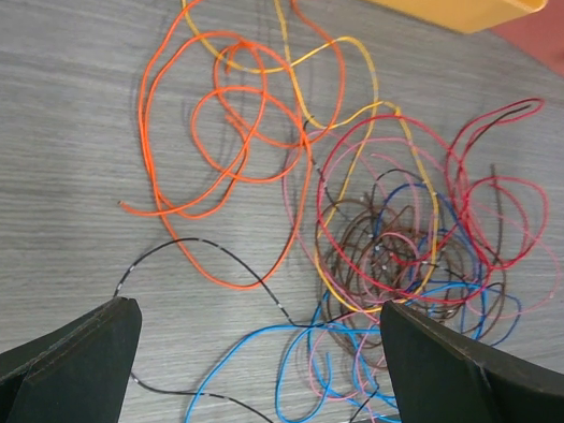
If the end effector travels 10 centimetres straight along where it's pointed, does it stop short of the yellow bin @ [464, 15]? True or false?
true

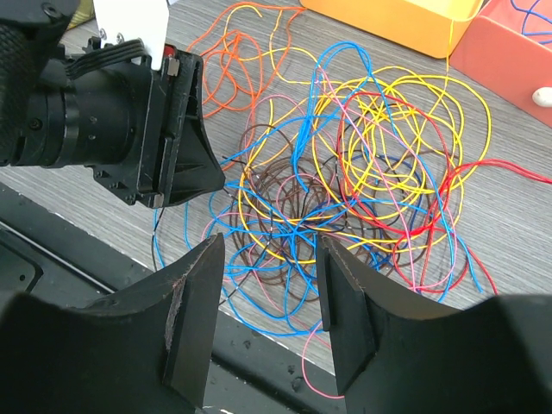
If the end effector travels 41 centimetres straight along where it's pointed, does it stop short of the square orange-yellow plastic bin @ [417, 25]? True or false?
false

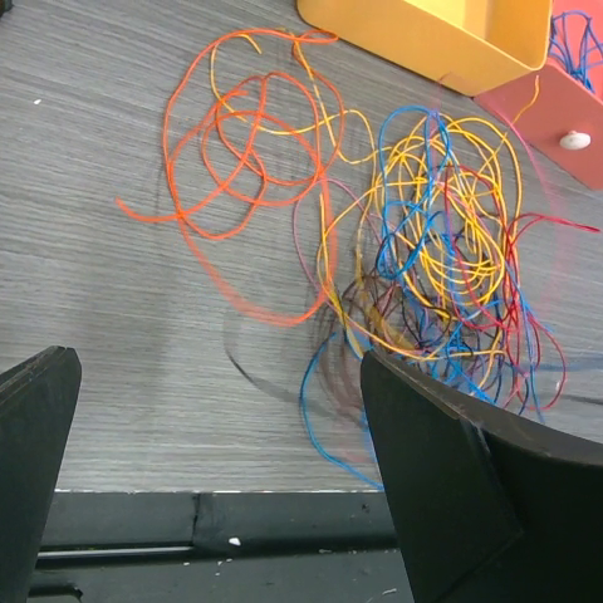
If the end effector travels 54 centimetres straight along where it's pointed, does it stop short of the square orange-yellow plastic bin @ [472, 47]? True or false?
false

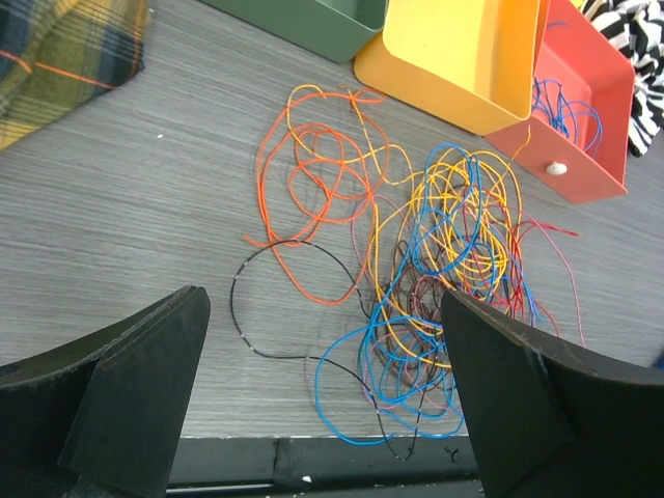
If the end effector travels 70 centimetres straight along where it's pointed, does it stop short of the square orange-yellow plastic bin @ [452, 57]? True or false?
false

